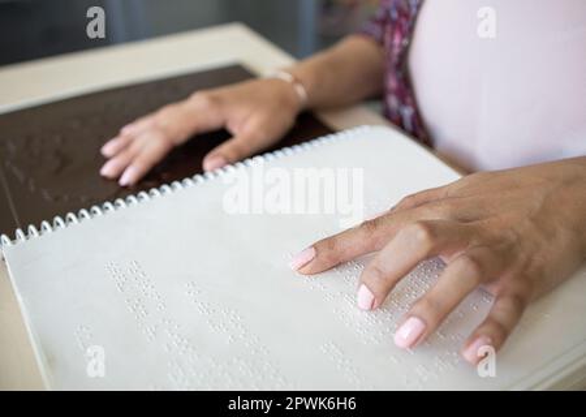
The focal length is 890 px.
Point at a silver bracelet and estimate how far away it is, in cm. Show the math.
Pixel: (293, 84)
Opposite edges: (275, 71), (307, 98)
Apparent size = √((307 - 275)² + (98 - 71)²) = 42 px
Actual size ≈ 5.0 cm
Depth = focal length × actual size / apparent size = 890 × 5.0 / 42 = 106.0 cm
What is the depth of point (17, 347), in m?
0.771
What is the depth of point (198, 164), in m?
0.962
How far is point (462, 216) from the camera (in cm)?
79.6
